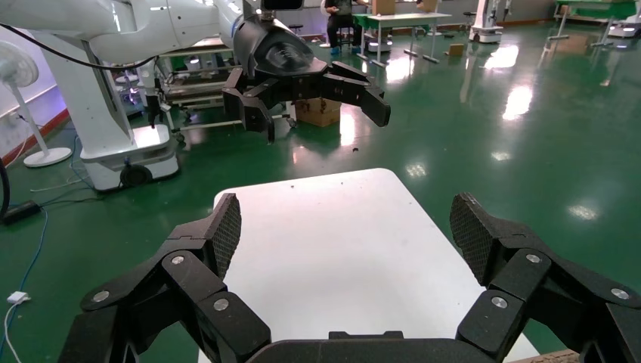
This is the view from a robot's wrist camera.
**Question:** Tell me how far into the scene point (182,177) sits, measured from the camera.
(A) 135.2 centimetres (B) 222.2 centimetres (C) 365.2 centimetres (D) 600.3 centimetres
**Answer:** (B)

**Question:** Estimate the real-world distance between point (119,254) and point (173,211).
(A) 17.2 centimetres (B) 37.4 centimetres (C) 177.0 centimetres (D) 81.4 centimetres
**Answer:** (B)

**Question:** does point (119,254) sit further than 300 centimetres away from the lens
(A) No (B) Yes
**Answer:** (A)

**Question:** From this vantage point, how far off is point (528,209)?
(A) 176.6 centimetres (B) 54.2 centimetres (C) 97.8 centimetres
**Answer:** (A)

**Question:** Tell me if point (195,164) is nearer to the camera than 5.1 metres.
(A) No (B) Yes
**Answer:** (B)

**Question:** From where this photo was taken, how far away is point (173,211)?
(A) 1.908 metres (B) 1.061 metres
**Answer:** (A)

